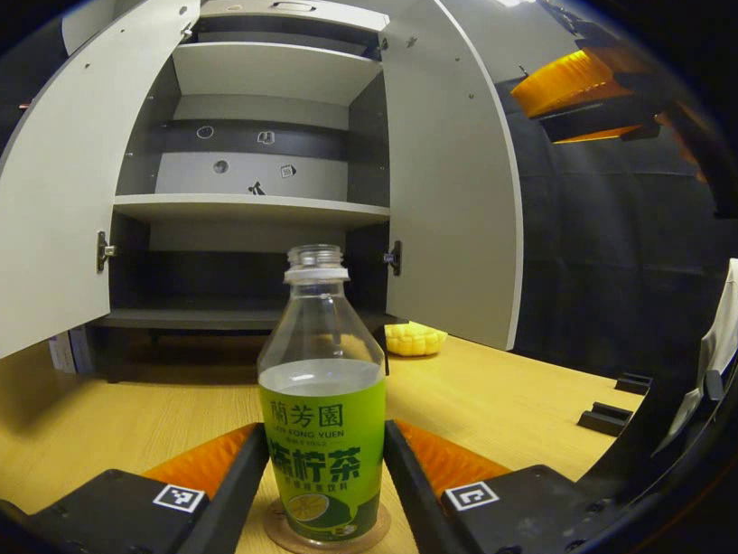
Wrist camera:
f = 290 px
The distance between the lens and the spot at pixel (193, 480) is 0.07 m.
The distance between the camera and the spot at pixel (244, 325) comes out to 0.38 m.
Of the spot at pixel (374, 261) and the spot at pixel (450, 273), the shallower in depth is the spot at pixel (450, 273).
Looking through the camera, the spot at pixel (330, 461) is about 0.10 m away.
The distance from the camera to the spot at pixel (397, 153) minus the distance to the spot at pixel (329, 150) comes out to -0.25 m.
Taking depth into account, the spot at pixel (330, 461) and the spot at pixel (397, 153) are 0.50 m apart.
